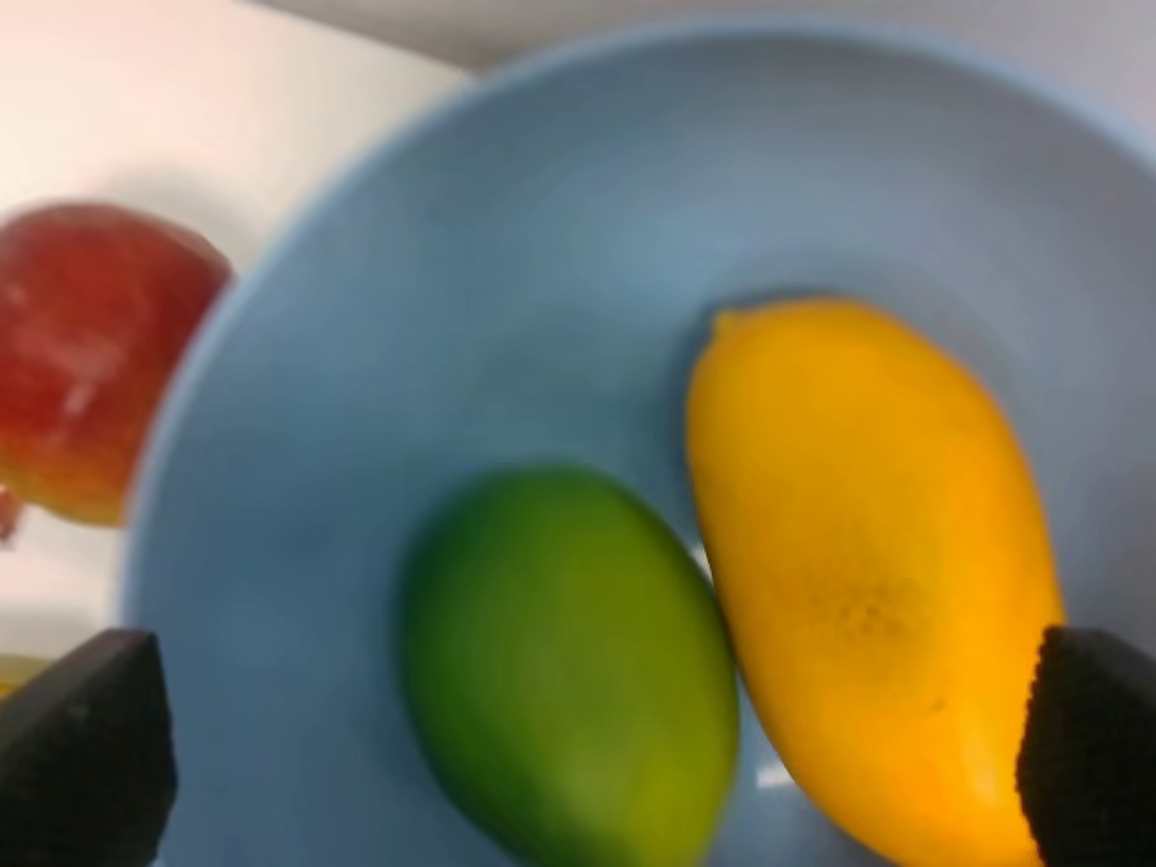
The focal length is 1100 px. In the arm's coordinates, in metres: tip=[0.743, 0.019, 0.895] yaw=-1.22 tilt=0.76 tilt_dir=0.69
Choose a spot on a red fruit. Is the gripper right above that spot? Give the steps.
Red fruit: at (111, 288)
Going straight down, the gripper lands at: (769, 751)
Offset right in the image ≈ -0.120 m
Offset up in the image ≈ 0.093 m
Image right, in the arm's axes = (cos(yaw), sin(yaw)) = (cos(-1.22), sin(-1.22)) = (0.344, -0.939)
Image up, in the arm's axes = (-sin(yaw), cos(yaw)) = (0.939, 0.344)
Move = offset right · image right + offset up · image up = -0.120 · (0.344, -0.939) + 0.093 · (0.939, 0.344) = (0.046, 0.145) m
Goal = tip + move = (0.743, 0.019) + (0.046, 0.145) = (0.789, 0.164) m
Distance to move = √(0.046² + 0.145²) = 0.152 m
Lined up (within 0.02 m)? 0.152 ≥ 0.02, so no
